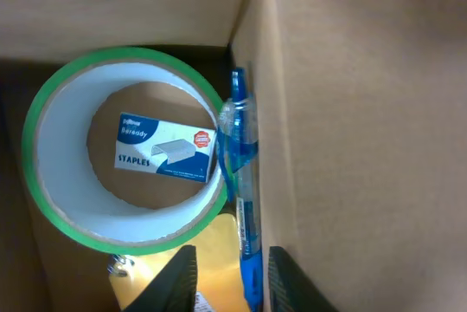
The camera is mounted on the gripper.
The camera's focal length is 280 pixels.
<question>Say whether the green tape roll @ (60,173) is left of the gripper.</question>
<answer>yes</answer>
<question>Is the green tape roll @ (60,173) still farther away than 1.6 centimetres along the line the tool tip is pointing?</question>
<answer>yes</answer>
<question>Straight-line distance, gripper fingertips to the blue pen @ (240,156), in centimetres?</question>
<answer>4 centimetres</answer>
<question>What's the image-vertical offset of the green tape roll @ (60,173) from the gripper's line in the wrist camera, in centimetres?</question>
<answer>1 centimetre up</answer>
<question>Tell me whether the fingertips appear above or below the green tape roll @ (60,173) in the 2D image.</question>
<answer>below</answer>
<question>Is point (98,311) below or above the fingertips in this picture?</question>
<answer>below</answer>
